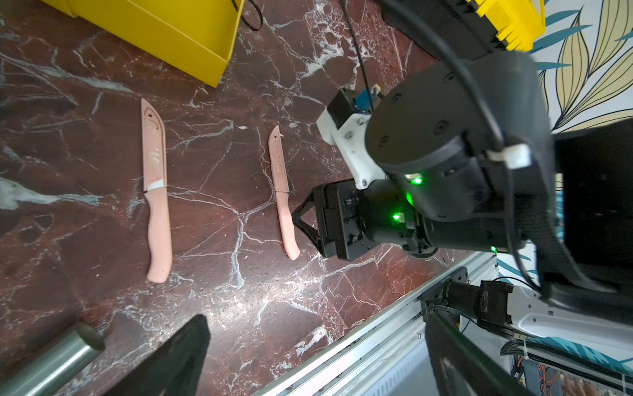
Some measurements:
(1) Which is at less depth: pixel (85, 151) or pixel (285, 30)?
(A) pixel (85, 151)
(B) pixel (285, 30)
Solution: A
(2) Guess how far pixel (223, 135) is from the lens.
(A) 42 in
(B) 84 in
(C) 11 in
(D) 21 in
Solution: C
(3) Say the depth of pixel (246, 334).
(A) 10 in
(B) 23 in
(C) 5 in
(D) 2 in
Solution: A
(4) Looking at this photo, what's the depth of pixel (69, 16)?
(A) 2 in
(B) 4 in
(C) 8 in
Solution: C
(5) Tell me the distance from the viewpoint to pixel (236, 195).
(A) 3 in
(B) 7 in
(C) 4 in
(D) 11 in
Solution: D
